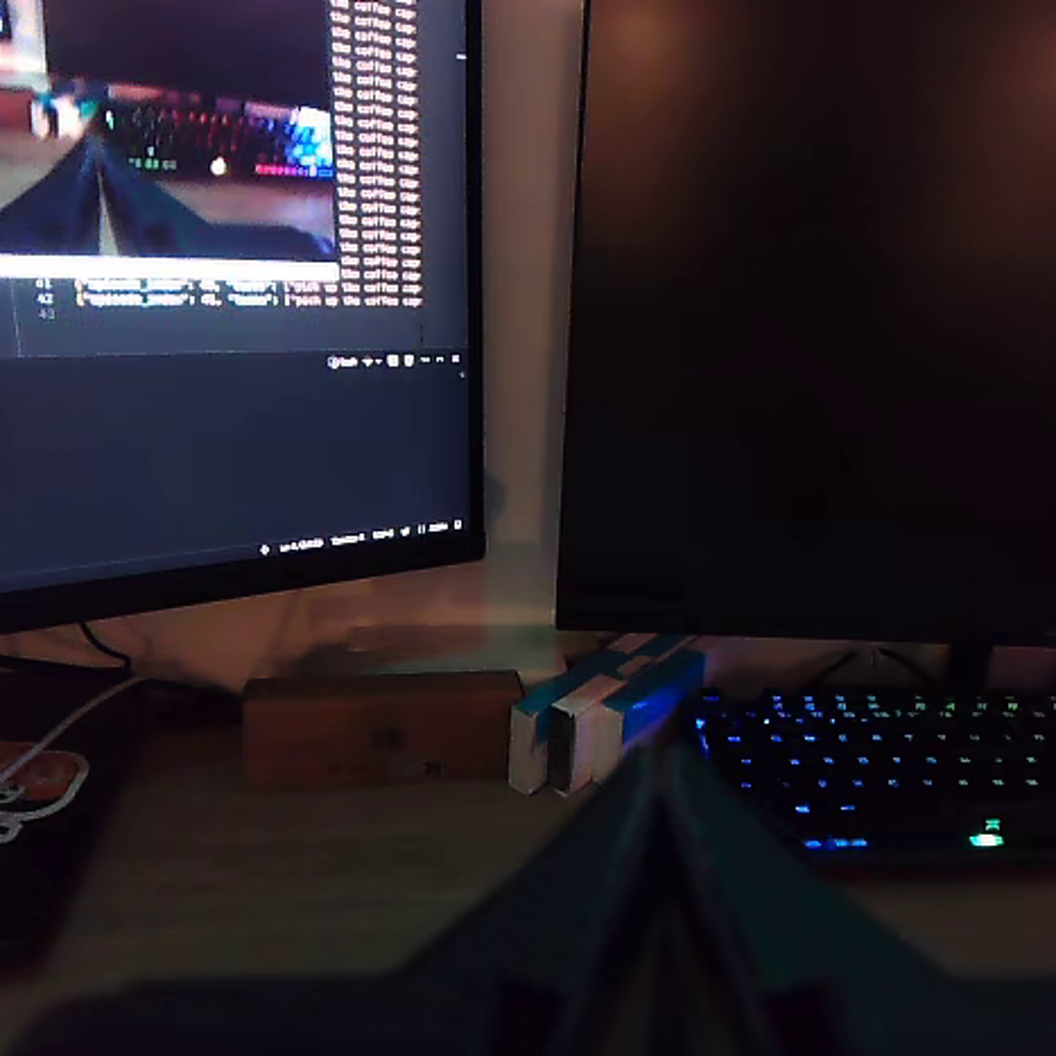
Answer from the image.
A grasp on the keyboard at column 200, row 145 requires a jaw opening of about 2.5 centimeters.
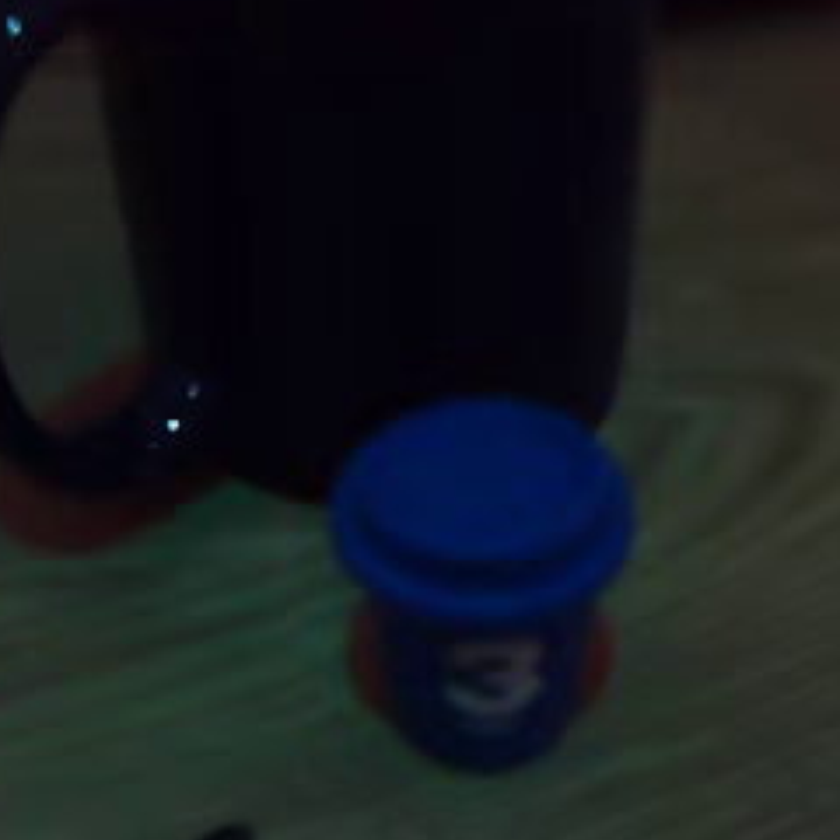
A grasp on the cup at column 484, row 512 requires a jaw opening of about 3.1 centimeters.
